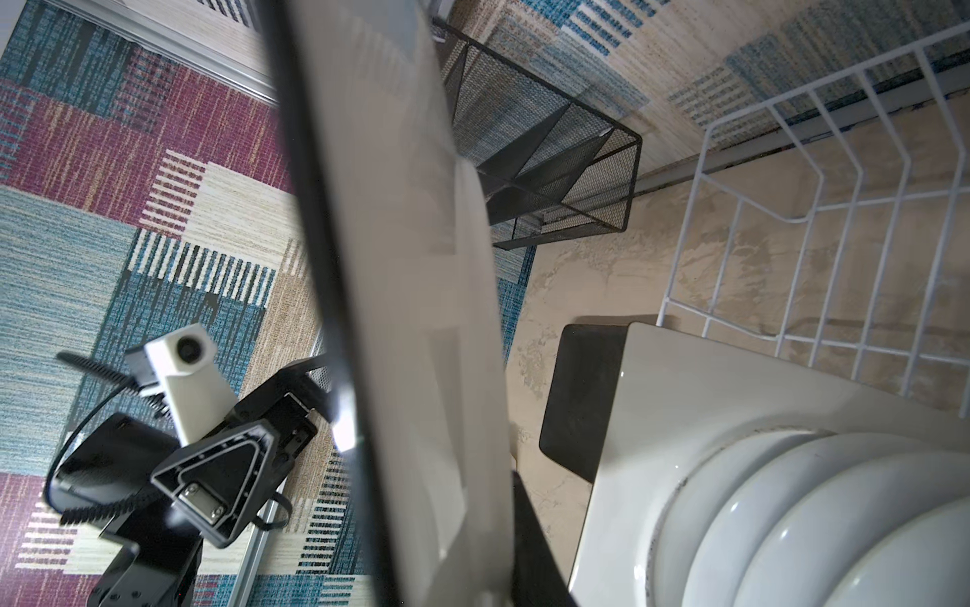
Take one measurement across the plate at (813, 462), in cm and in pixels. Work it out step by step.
Actual span ≈ 12.1 cm
Edges: (686, 584), (877, 433)
Span in the image = √((877 - 686)² + (584 - 433)²) = 243 px
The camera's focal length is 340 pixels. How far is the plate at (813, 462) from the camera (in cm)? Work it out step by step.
Depth = focal length × actual span / span in the image = 340 × 12.1 / 243 = 16.9 cm
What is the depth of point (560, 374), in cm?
57.2
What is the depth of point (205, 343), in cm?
27.6
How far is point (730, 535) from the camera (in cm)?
16.7
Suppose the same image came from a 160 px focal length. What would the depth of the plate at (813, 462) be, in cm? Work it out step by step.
Depth = focal length × actual span / span in the image = 160 × 12.1 / 243 = 8.0 cm
